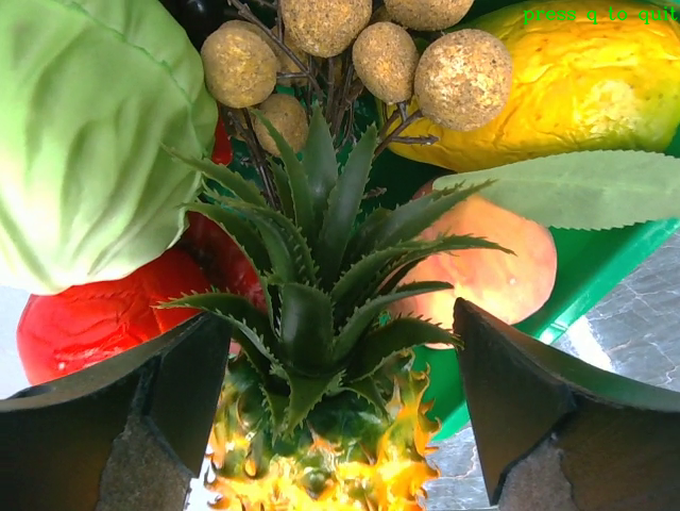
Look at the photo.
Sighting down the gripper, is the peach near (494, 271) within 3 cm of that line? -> No.
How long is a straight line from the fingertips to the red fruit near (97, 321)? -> 8.8 cm.
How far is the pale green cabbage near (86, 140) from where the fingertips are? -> 9.2 cm.
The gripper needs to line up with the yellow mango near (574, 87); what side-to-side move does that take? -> Right: 7.0 cm.
